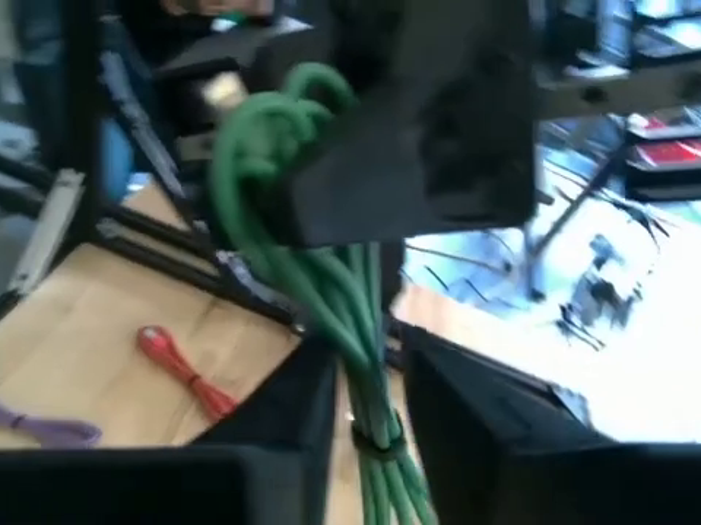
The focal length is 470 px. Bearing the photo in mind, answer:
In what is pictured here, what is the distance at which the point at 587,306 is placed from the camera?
83.66 inches

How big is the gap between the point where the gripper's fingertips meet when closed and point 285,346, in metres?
0.517

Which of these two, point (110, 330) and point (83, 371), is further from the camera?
point (110, 330)

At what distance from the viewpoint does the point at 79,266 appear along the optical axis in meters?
0.584

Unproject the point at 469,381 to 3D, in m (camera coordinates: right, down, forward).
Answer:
(0.019, 0.019, 0.077)

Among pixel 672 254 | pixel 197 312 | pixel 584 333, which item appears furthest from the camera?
pixel 672 254

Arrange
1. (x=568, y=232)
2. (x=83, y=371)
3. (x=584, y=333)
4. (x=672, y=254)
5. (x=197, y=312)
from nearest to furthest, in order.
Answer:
(x=83, y=371) → (x=197, y=312) → (x=584, y=333) → (x=568, y=232) → (x=672, y=254)

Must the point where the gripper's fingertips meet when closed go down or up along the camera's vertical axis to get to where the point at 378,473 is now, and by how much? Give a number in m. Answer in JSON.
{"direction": "down", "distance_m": 0.029}

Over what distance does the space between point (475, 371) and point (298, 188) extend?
43 millimetres

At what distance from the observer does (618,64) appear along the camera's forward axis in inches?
4.90

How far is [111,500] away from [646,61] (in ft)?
0.475

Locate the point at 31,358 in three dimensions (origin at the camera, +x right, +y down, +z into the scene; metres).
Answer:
(-0.338, 0.101, 0.481)

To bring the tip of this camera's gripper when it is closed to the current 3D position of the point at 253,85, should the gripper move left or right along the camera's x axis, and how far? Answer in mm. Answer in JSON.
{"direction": "left", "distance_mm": 34}

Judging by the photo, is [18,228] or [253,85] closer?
[253,85]

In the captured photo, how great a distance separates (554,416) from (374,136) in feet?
0.187

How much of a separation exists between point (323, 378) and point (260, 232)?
29 mm

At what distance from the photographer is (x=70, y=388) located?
0.473 metres

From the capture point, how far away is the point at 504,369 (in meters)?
0.705

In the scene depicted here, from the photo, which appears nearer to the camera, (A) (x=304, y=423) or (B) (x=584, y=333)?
(A) (x=304, y=423)

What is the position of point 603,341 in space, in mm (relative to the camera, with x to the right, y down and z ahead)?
(1142, 360, 2173)

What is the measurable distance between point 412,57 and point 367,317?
62mm

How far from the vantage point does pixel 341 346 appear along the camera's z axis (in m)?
0.097

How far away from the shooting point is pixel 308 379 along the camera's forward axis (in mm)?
76

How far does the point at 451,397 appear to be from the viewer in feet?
0.245

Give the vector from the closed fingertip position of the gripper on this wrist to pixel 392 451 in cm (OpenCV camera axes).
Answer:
(0.4, 2.3, -0.4)

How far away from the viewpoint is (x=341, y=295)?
0.096m

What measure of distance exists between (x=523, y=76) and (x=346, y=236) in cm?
6.2
